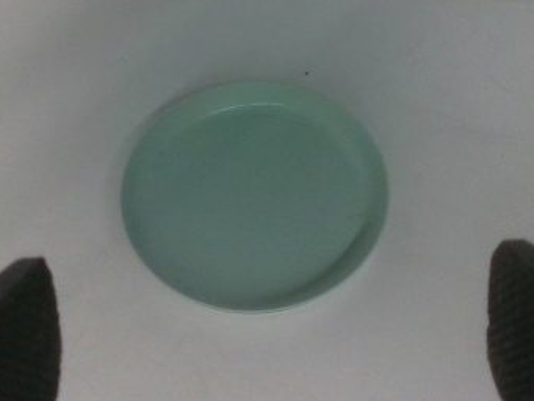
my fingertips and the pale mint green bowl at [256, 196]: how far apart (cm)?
39.6

